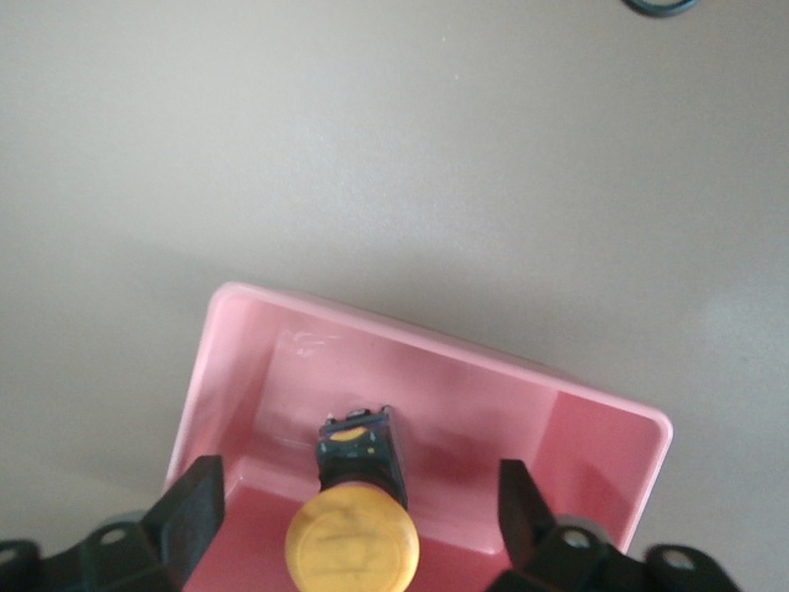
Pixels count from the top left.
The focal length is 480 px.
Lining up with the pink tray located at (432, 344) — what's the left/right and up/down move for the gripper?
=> Right by 2.1 cm / up by 4.7 cm
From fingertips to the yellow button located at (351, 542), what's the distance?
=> 3.1 cm
